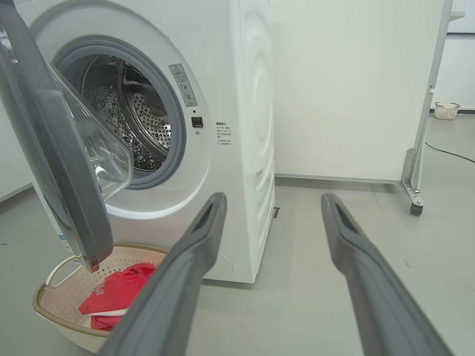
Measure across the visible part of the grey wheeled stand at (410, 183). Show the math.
True size ≈ 25.7 cm
Edge pixels: (406, 154), (415, 215)
Size in pixels = √((415 − 406)² + (215 − 154)²) = 62 px
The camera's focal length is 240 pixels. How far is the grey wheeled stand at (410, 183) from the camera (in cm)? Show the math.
Depth = focal length × true size / size in pixels = 240 × 25.7 / 62 = 99.5 cm
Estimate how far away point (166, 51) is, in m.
0.43
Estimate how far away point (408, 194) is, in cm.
101.6
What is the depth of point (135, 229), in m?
0.62
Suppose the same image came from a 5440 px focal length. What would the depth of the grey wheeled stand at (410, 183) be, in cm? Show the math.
Depth = focal length × true size / size in pixels = 5440 × 25.7 / 62 = 2255.0 cm
